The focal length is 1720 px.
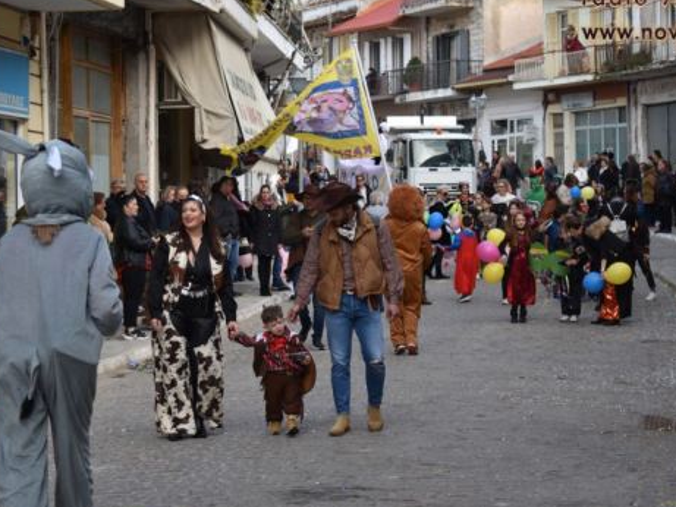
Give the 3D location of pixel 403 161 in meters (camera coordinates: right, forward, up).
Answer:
(1.77, 46.04, 2.45)

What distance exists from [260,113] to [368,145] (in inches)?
359

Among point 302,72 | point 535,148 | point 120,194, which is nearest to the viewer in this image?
point 120,194

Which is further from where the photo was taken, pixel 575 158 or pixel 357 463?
pixel 575 158

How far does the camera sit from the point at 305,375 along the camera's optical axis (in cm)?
1188

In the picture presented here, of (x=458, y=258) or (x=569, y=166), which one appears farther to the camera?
(x=569, y=166)

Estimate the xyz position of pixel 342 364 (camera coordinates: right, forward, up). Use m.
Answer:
(0.03, 11.83, -0.76)

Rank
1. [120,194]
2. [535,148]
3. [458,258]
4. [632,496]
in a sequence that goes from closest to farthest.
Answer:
[632,496]
[120,194]
[458,258]
[535,148]

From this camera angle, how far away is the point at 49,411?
7.36 meters

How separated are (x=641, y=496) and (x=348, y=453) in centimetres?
226

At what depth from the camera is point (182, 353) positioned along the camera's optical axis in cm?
1164

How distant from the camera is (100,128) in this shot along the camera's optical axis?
26.7 m

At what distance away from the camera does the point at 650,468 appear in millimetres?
10228

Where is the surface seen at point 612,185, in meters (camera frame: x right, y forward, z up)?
(6.33, 39.75, 1.57)

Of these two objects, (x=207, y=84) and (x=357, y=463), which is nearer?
(x=357, y=463)

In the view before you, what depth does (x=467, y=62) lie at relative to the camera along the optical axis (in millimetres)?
66256

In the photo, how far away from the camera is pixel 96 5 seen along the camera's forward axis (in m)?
21.7

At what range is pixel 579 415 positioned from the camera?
42.0 feet

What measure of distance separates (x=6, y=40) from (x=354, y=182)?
69.1 ft

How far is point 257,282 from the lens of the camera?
29489 mm

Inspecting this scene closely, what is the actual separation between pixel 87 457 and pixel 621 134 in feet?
158

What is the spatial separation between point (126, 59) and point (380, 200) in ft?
23.5

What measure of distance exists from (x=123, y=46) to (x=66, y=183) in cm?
2043
